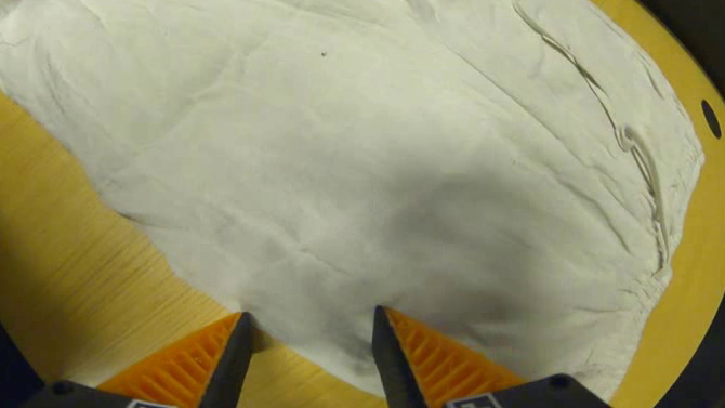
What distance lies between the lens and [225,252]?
141 mm

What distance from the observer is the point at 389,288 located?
0.146 m

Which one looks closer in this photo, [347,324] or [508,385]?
[508,385]

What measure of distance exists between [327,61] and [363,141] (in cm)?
5.4

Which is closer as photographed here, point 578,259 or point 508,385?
point 508,385

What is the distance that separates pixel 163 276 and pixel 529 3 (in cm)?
30.9

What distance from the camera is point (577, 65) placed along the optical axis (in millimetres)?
186

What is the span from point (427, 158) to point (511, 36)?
121mm

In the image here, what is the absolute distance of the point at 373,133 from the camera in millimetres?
158

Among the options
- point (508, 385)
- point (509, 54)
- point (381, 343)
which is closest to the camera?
point (508, 385)

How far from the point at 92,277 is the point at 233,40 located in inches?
6.48

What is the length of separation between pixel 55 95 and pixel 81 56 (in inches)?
1.36

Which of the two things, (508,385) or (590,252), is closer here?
(508,385)

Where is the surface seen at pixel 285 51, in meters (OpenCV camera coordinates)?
(-0.039, -0.091, 0.162)

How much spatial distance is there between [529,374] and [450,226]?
0.339 ft

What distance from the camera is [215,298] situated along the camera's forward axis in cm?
13.9

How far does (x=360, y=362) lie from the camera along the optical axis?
0.142 metres

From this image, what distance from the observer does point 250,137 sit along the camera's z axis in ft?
0.494

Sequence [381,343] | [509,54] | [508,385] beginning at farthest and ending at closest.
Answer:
[509,54] > [381,343] > [508,385]

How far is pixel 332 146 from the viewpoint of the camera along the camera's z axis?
154mm

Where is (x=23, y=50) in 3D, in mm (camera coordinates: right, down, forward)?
(-253, -129, 138)

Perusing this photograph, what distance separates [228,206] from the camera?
0.144 metres

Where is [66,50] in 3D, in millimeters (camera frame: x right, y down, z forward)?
(-195, -115, 145)
